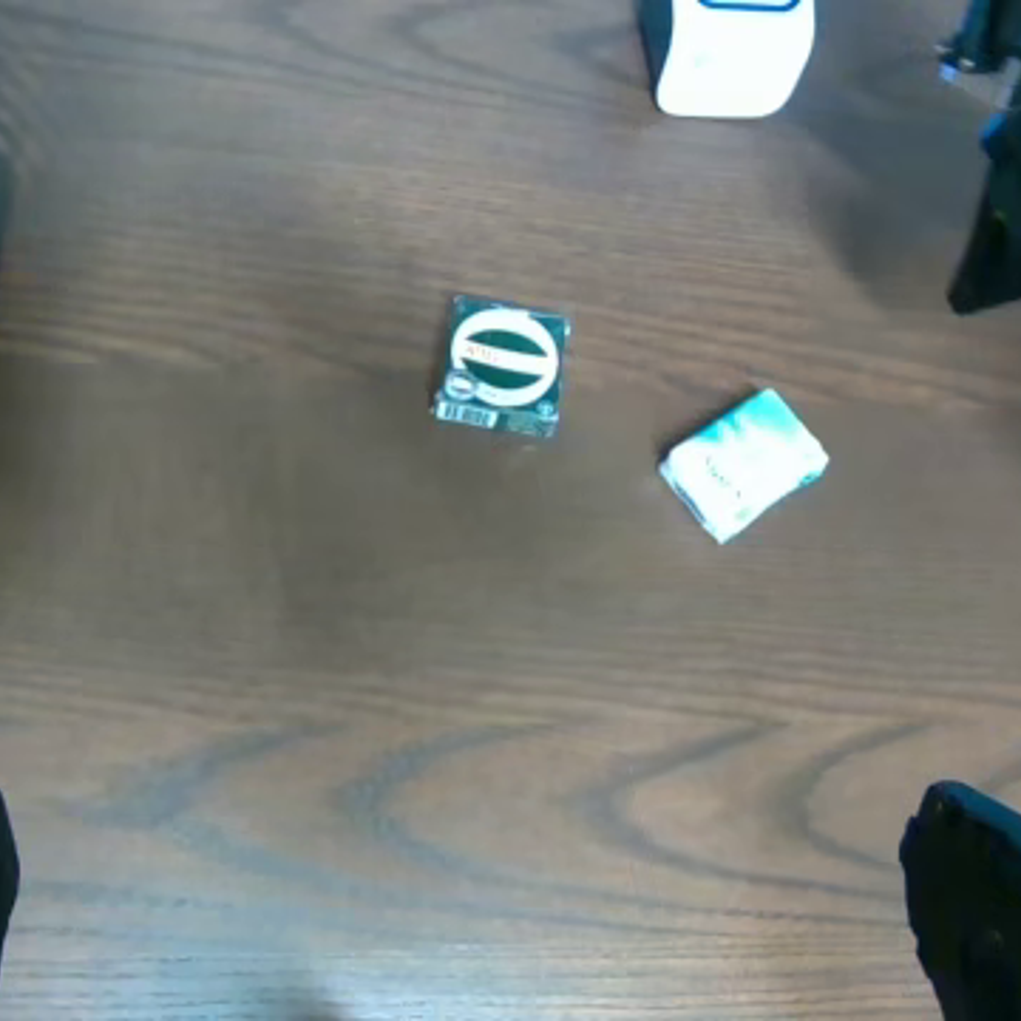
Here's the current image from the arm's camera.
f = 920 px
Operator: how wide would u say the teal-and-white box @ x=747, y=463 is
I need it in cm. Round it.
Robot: 7 cm
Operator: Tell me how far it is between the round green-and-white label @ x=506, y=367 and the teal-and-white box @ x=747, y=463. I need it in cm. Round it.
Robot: 13 cm
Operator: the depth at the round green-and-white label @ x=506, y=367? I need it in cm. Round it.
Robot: 48 cm
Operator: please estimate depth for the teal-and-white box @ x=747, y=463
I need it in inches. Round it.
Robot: 19 in
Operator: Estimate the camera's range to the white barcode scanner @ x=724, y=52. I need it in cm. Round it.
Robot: 54 cm
